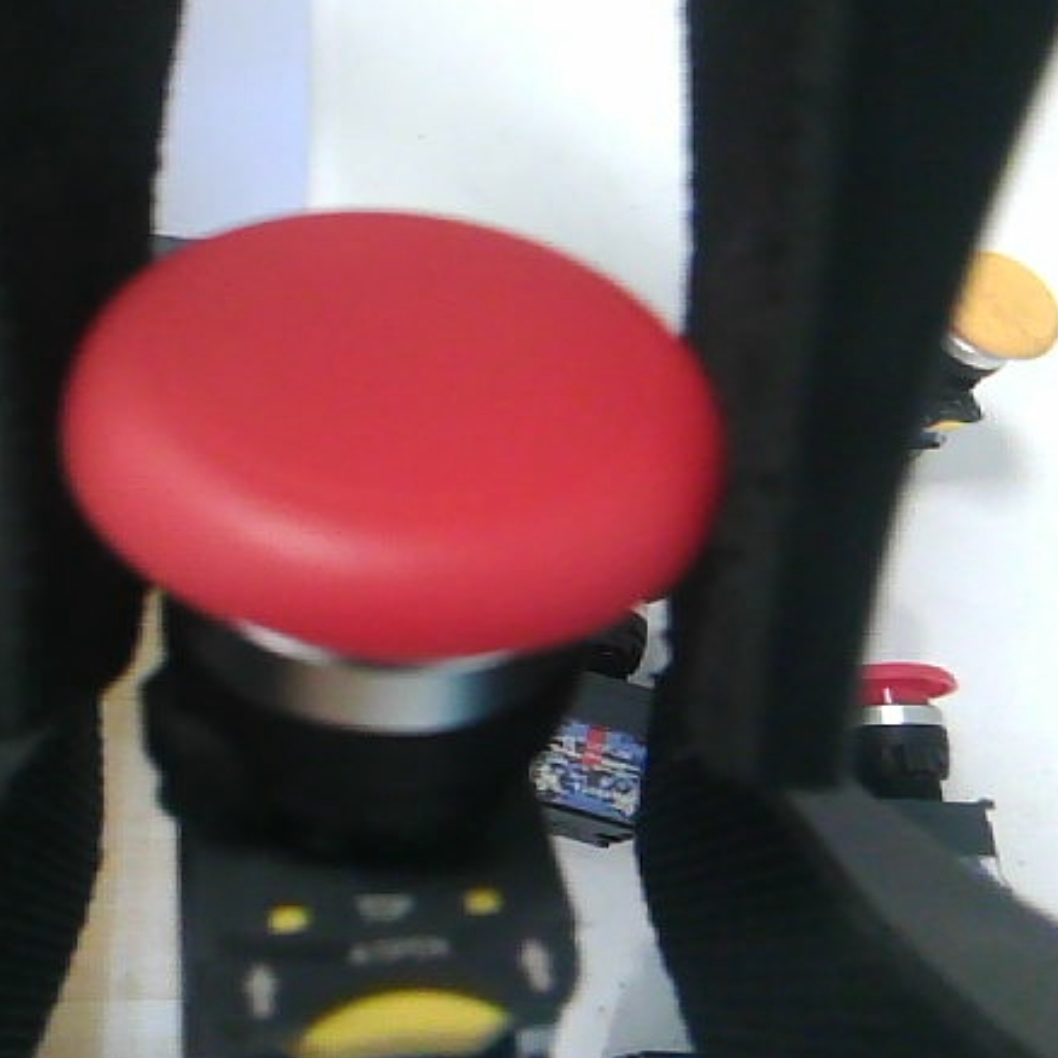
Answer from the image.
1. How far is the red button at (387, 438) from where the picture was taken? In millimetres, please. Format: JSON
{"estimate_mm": 69}
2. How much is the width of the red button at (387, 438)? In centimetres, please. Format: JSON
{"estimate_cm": 4.0}
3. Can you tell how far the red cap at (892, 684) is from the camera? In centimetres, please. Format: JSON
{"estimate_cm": 33.7}
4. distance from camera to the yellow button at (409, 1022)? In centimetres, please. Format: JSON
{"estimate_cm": 8.1}
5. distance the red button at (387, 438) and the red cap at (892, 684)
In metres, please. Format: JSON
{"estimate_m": 0.311}
